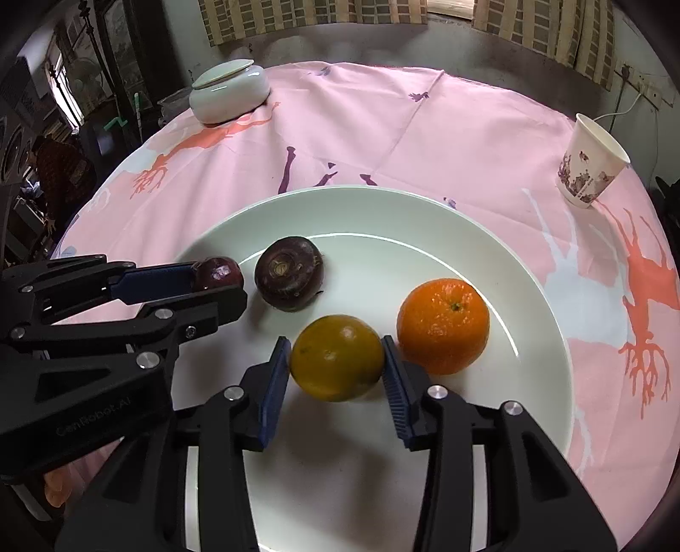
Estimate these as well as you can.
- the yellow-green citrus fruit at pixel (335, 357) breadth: 39 millimeters.
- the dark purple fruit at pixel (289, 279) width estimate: 43 millimeters.
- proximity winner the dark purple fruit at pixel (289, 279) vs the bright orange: The bright orange.
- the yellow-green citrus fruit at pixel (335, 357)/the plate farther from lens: The plate.
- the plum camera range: 120 millimeters.
